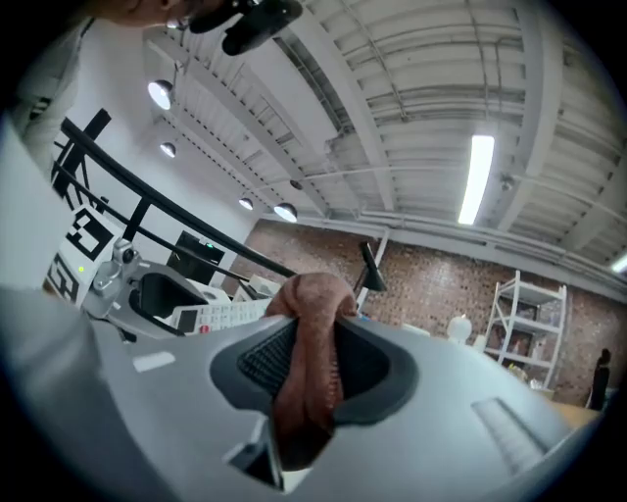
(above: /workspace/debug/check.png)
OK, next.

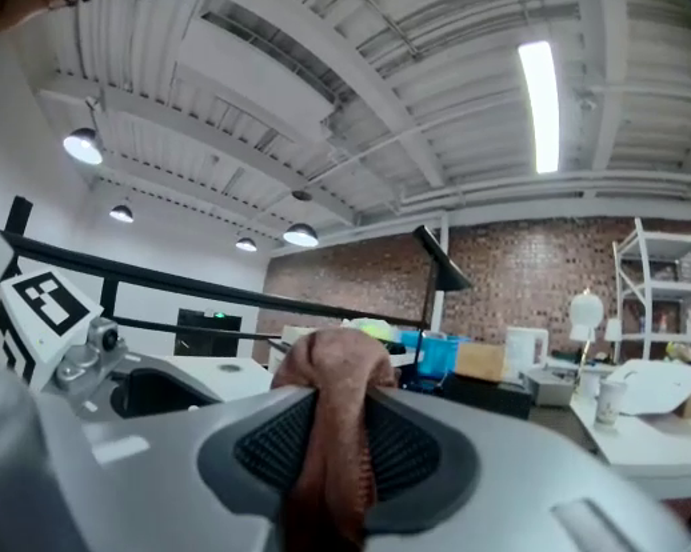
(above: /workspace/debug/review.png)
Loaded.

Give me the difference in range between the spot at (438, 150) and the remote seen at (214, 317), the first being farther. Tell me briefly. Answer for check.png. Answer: It's 1.20 meters deeper.
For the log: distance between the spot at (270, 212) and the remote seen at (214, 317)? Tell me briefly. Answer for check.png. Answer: Just about 6.16 meters.
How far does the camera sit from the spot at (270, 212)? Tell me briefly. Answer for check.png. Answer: About 5.89 meters from the camera.
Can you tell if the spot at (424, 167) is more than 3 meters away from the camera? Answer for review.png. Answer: no
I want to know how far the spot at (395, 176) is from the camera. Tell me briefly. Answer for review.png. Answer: Approximately 2.70 meters.
